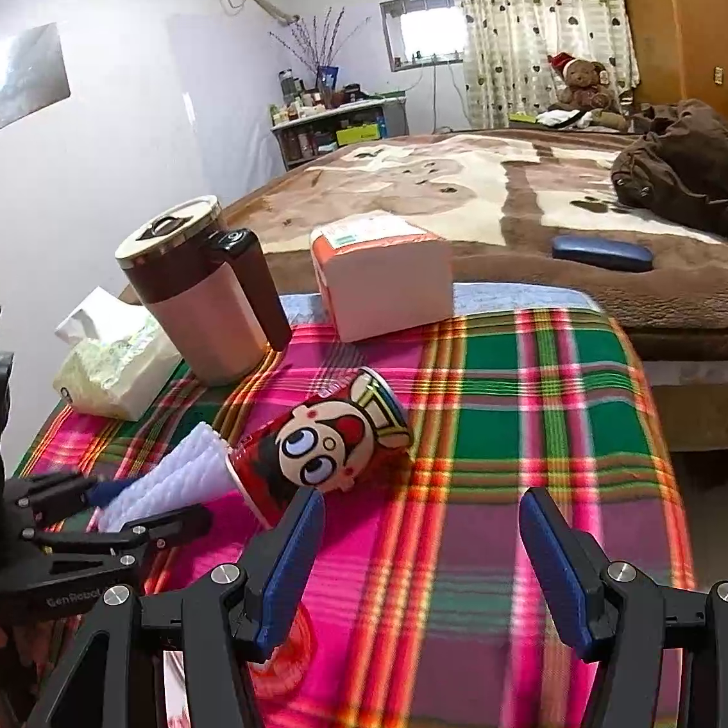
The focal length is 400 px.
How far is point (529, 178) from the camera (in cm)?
80.1
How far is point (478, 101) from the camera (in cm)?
183.0
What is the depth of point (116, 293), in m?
1.101
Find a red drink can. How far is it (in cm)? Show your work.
Position in the image: (332, 439)
Edge pixels: (296, 407), (345, 490)
Apparent size = √((345 - 296)² + (490 - 407)²) = 96 px
Physical size ≈ 4.5 cm
Depth = focal length · physical size / apparent size = 400 · 4.5 / 96 = 18.8 cm
